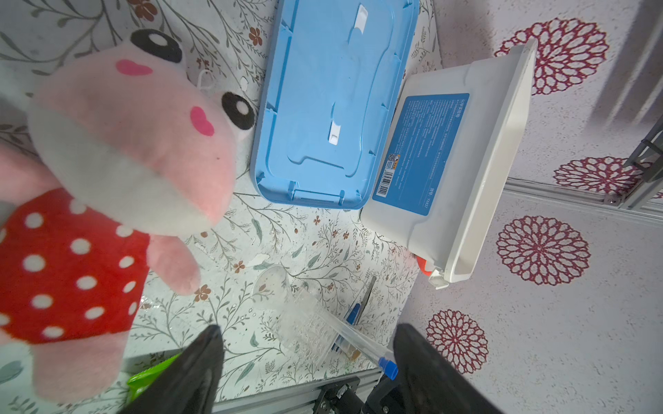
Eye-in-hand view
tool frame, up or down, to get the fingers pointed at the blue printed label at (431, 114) Shift up.
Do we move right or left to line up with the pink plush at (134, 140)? I'm going with left.
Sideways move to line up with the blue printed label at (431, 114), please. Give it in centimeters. Close to 20 centimeters to the right.
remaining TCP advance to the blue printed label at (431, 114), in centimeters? It's 33 centimeters.
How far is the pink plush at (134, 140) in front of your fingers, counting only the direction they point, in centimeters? 5 centimeters from the fingertips.
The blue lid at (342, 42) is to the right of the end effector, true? Yes
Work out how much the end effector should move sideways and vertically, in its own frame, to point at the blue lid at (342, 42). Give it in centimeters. You'd move 4 centimeters to the right and 13 centimeters up.
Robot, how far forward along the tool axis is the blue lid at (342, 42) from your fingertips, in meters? About 0.28 meters.
